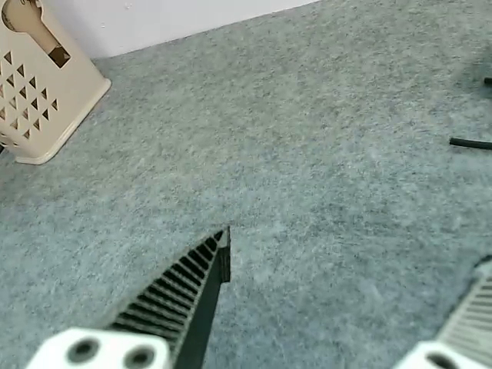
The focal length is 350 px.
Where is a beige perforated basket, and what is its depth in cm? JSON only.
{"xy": [39, 78], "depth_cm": 36.6}
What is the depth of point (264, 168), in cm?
25.3
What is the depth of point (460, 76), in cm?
23.9
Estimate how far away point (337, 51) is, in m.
0.310
